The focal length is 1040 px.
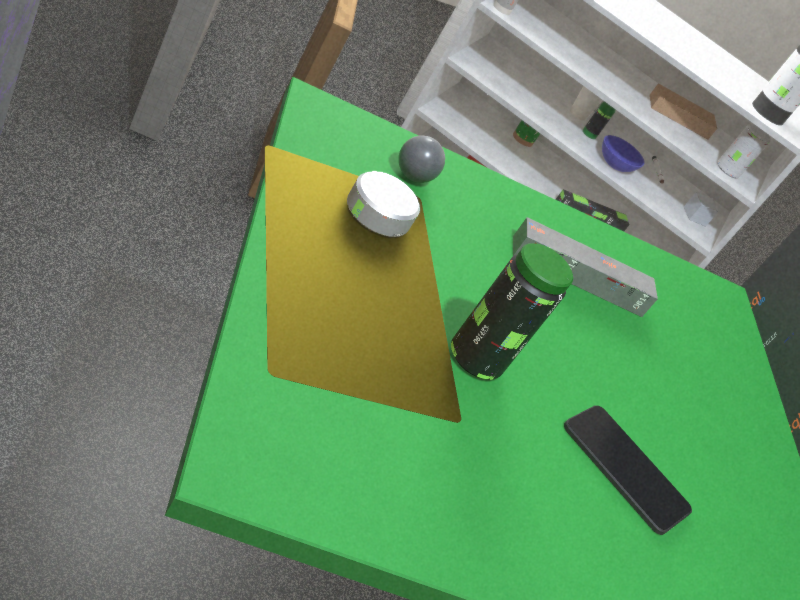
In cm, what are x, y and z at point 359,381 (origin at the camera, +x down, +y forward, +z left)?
(8.2, 104.4, 4.1)

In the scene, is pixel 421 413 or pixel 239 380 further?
pixel 421 413

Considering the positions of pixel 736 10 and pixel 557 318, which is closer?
pixel 557 318

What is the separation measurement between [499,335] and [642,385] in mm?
277

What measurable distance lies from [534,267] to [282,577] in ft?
3.69

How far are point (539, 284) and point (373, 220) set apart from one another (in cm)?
25.7

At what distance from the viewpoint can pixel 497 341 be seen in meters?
1.10

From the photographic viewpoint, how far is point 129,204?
8.192ft

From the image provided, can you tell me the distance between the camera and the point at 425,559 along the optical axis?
0.92 meters

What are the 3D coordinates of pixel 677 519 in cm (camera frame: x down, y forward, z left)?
(23.5, 111.4, -29.7)

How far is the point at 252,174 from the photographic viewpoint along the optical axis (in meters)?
2.81

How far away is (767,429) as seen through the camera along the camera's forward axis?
134.1cm

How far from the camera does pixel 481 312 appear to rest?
1.10 meters

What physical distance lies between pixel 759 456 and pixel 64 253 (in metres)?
1.57

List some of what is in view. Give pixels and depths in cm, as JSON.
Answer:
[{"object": "phone", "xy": [628, 469], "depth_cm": 113.4}, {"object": "can", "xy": [383, 204], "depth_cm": 122.4}]

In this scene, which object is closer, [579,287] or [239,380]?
[239,380]

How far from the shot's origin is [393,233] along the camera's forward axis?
1238mm

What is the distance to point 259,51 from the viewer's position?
129.64 inches
